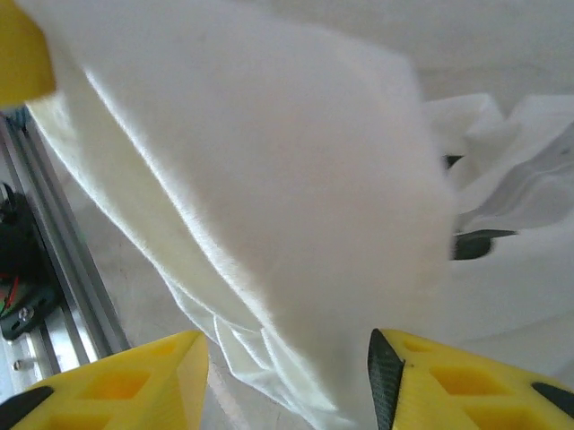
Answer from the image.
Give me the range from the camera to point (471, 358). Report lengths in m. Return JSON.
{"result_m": 0.072}
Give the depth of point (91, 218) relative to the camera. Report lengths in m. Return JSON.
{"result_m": 0.403}
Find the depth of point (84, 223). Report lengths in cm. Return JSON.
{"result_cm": 40.3}
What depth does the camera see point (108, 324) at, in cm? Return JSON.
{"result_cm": 33.3}
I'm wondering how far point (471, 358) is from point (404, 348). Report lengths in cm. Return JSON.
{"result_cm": 1.3}
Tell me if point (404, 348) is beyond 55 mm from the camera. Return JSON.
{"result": true}
